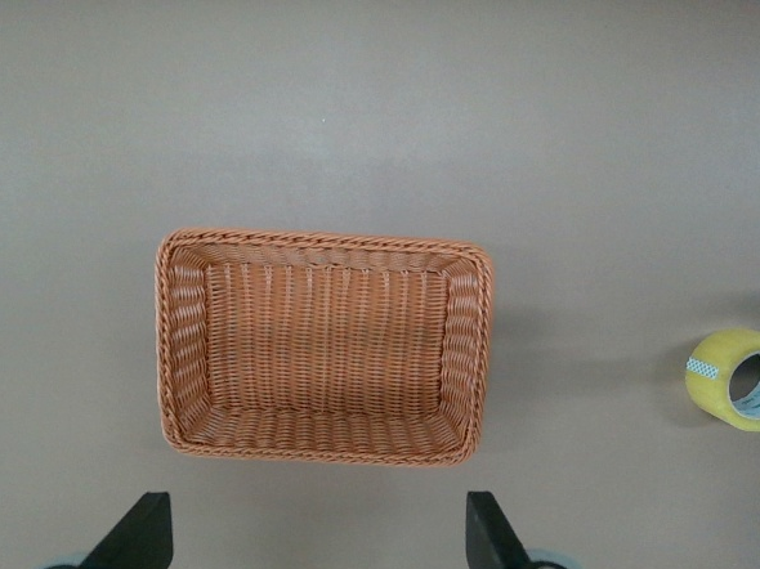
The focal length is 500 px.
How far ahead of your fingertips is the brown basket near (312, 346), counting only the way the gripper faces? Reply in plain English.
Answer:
41.0 cm from the fingertips.
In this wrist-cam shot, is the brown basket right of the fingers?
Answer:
No.
